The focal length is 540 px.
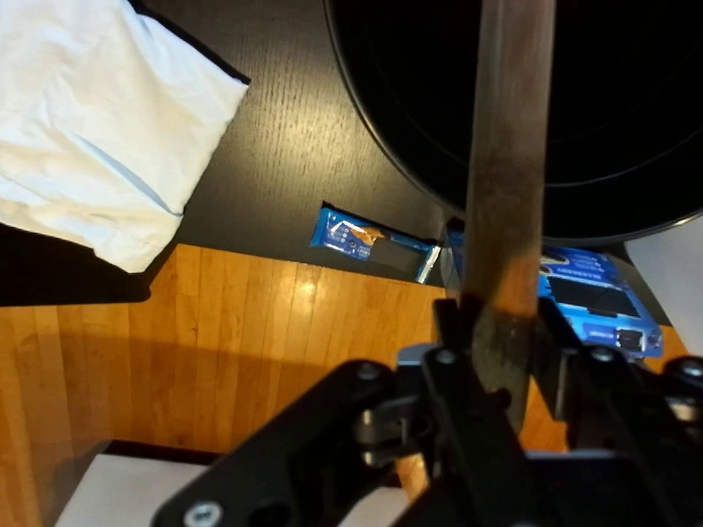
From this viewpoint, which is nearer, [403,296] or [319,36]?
[319,36]

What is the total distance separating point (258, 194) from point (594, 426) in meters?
0.512

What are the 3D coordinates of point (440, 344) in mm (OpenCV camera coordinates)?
(23, 21, 135)

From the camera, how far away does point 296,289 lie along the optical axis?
156.5 centimetres

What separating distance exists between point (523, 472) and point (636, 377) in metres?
0.052

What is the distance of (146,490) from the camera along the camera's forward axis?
1.683m

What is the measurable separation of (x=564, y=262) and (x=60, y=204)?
510 mm

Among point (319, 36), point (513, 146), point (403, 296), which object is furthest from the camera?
point (403, 296)

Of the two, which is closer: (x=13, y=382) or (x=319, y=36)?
(x=319, y=36)

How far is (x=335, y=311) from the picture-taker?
1.606 meters

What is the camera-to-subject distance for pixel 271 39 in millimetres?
508

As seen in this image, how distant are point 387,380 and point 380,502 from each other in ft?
5.731

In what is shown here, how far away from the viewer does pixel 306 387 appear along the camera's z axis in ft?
5.713

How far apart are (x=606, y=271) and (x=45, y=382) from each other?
1.725 m

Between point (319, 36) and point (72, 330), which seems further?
point (72, 330)

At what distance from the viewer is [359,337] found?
165.0cm

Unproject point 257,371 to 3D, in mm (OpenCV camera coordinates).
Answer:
(-289, 337, 1706)

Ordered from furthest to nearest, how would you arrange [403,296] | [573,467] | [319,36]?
[403,296], [319,36], [573,467]

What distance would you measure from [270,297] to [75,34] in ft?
3.718

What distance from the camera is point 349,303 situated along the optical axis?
1590 mm

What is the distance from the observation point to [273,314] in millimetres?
1606

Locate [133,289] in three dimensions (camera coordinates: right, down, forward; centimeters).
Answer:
(-38.0, 4.5, 98.1)

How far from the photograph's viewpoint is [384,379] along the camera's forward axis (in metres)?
0.121
